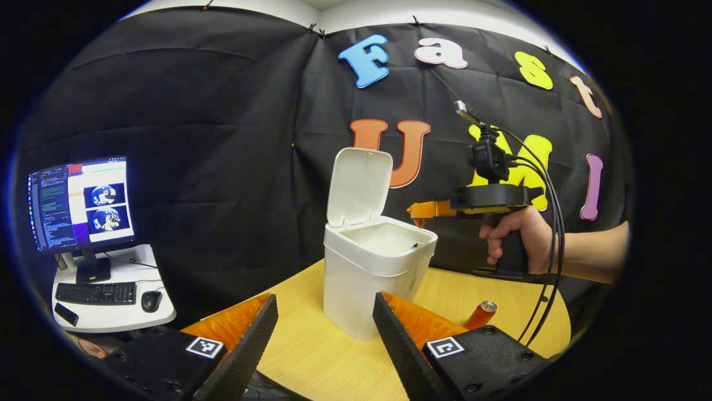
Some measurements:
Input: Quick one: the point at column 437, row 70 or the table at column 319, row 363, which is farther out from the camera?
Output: point at column 437, row 70
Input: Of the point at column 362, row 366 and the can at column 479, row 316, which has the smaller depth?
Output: point at column 362, row 366
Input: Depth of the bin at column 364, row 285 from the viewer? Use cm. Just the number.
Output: 34.3
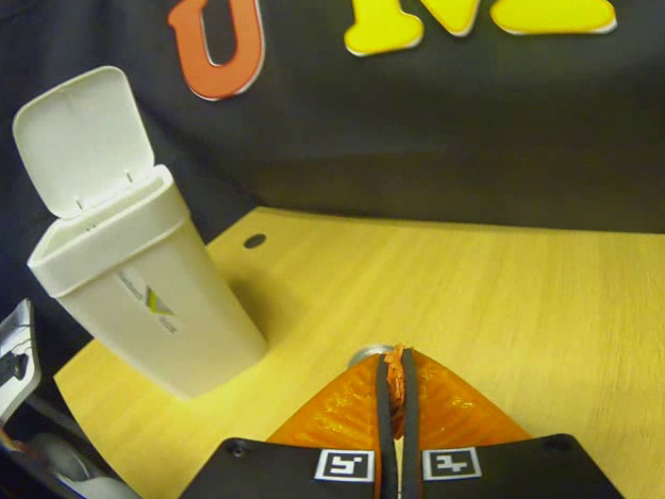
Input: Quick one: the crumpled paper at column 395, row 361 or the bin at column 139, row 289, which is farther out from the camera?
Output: bin
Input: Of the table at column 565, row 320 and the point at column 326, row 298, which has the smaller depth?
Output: table at column 565, row 320
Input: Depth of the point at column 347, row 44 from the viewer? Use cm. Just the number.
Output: 39.0
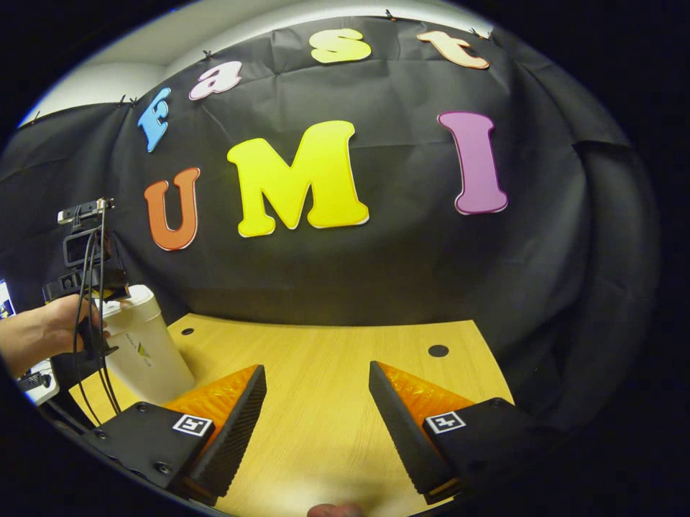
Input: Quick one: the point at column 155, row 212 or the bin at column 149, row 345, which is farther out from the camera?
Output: point at column 155, row 212
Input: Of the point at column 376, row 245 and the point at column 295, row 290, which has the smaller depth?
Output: point at column 376, row 245
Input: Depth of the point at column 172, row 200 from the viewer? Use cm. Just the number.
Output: 58.5
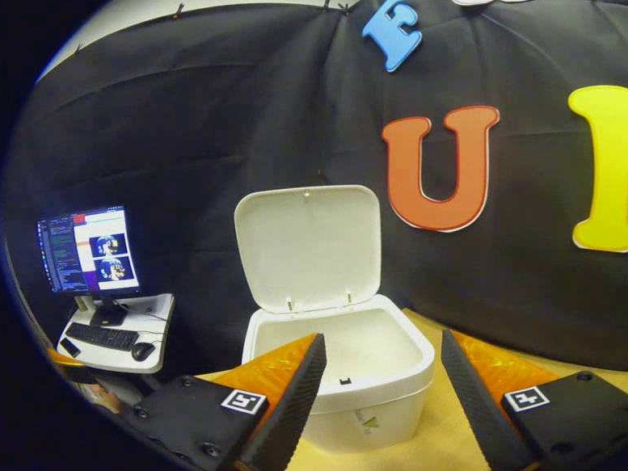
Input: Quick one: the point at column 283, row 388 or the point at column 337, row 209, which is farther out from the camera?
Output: point at column 337, row 209
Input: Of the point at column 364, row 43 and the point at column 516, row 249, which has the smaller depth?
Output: point at column 516, row 249
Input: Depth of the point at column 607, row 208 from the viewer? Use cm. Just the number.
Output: 18.3
